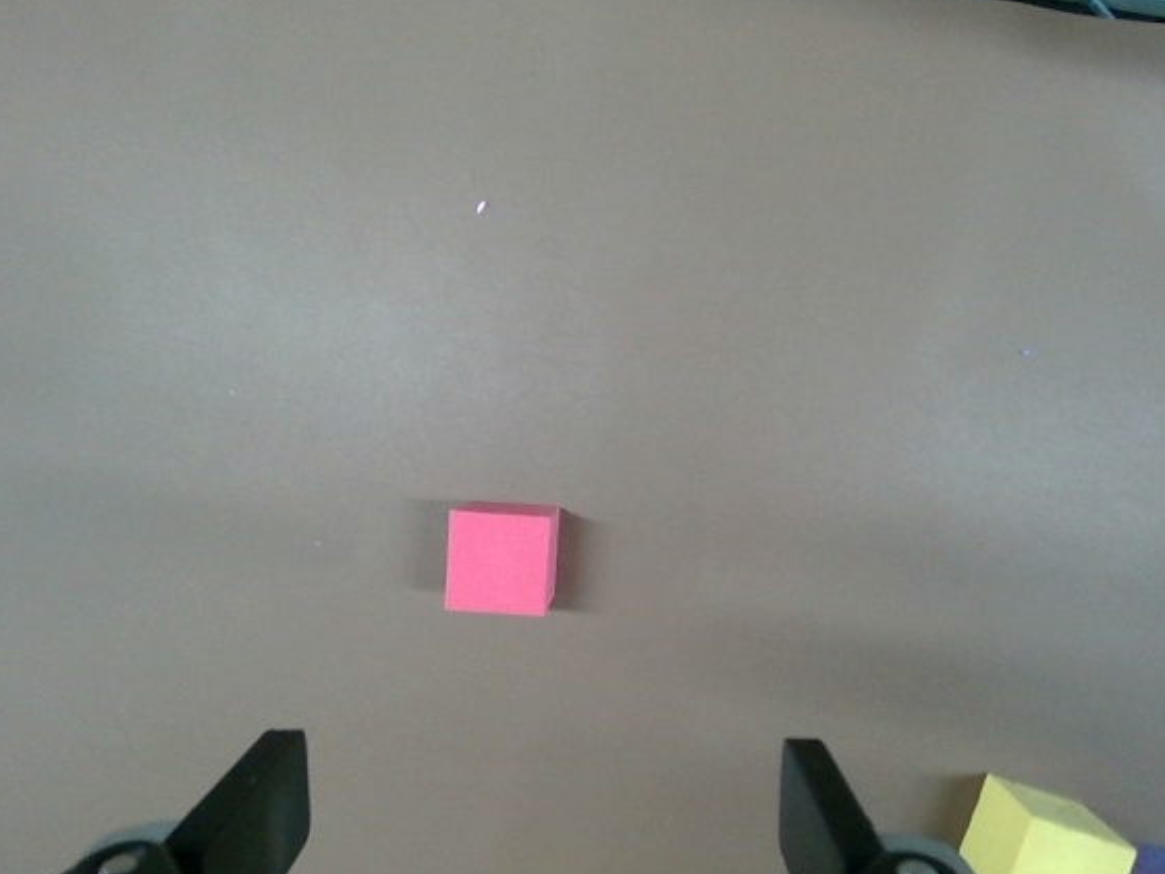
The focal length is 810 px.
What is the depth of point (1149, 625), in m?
0.516
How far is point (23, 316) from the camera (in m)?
0.541
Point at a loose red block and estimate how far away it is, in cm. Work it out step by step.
Position in the image: (501, 561)
Opposite edges: (448, 557), (558, 562)
Span in the image = √((558 − 448)² + (562 − 557)²) = 110 px
Physical span ≈ 6.5 cm
Distance from the camera = focal length × physical span / span in the image = 810 × 6.5 / 110 = 47.9 cm
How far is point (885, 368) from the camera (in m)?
0.514
